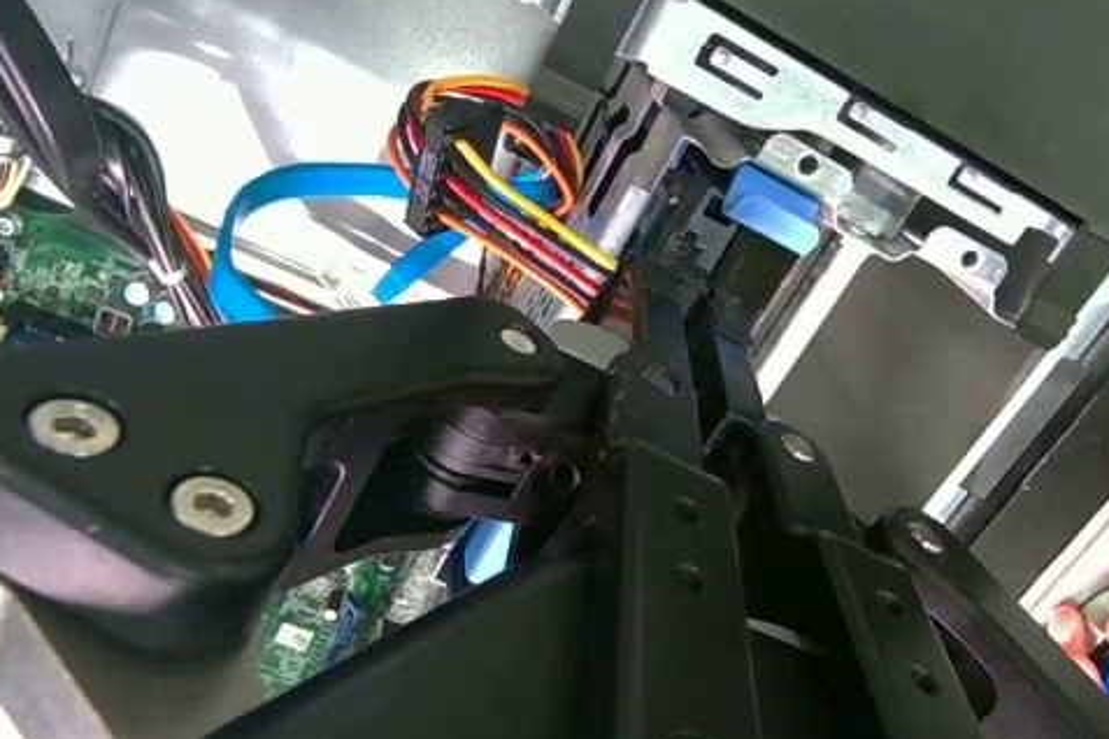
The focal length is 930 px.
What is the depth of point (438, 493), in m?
0.114
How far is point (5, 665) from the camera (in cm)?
7.0
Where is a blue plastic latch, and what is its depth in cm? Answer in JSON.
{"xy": [782, 212], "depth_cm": 15.5}
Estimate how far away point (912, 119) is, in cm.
14.2
